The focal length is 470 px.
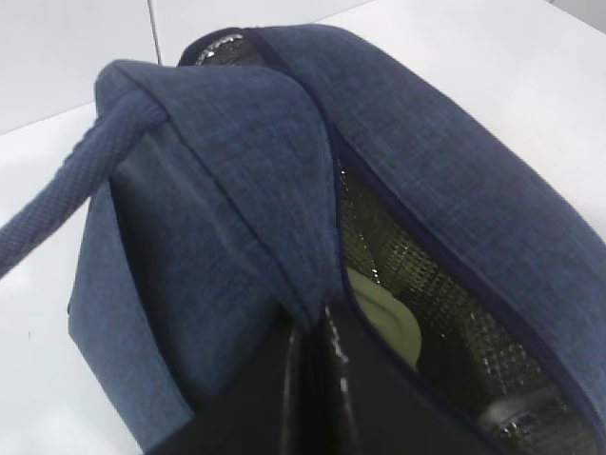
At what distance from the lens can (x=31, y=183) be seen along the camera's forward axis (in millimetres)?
362

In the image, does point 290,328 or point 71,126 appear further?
point 71,126

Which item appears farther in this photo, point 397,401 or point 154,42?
point 154,42

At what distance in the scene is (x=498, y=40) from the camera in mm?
562

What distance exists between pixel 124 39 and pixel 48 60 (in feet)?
0.218

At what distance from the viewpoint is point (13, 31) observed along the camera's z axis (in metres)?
0.353

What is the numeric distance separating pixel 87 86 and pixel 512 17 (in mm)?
518

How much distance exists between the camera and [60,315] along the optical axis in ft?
0.988

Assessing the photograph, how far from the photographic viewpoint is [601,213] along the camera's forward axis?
15.99 inches

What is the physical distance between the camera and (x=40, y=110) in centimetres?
40.3

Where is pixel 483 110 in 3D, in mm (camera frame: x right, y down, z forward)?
(184, -119, 475)

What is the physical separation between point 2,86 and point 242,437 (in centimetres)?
40.9

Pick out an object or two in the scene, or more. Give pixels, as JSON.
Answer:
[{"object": "lunch box", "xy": [383, 317]}]

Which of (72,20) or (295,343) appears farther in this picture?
(72,20)

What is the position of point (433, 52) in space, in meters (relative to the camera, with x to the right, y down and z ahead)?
(0.149, -0.200, 0.533)

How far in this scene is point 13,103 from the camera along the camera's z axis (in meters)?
0.385

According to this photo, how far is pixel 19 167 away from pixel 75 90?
88mm

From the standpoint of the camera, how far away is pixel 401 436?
66 millimetres
